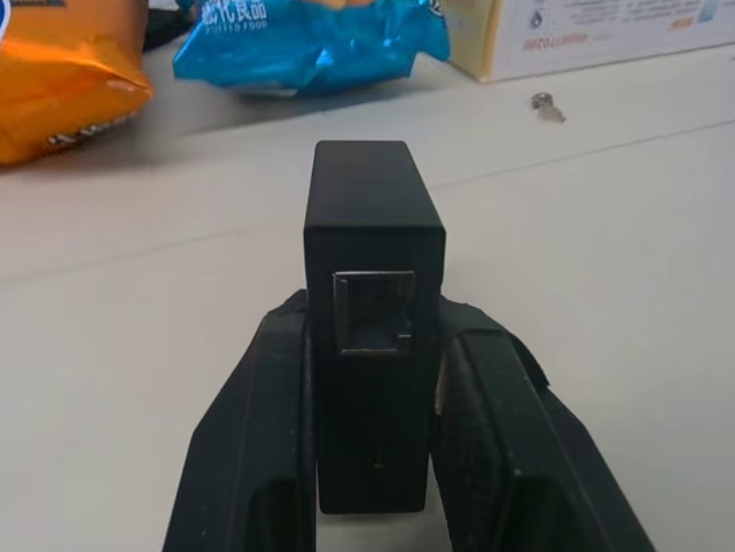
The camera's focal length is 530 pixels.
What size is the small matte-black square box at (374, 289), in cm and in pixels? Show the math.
Physical size ~ 7.4 cm
Endpoints: (374, 142), (374, 512)
Size in the image = 512 - 142 = 370 px
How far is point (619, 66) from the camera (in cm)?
31.1
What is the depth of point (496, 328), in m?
0.078
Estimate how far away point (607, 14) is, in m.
0.294
